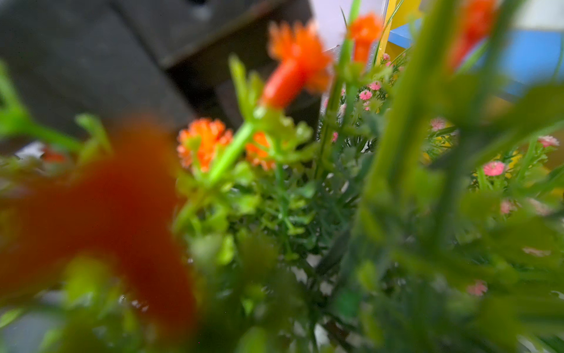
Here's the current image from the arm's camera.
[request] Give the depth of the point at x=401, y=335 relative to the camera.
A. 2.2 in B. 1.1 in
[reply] A
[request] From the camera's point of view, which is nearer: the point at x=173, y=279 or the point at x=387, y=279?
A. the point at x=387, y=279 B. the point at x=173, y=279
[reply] B
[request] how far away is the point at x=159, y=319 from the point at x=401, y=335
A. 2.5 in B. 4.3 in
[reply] A
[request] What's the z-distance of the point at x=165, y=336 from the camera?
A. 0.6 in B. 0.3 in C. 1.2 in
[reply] C
